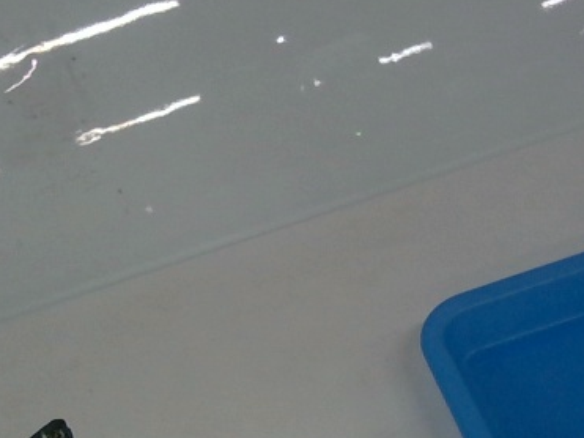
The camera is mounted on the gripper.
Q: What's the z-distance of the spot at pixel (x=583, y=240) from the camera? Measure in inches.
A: 17.0 in
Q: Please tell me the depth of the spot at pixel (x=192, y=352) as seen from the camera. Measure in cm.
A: 44.4 cm
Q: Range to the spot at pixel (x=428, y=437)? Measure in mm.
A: 343 mm
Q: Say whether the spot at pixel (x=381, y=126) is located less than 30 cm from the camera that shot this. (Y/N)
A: N
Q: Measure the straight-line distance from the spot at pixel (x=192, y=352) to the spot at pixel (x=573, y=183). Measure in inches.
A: 12.2 in
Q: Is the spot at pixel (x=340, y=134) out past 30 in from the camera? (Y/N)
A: N
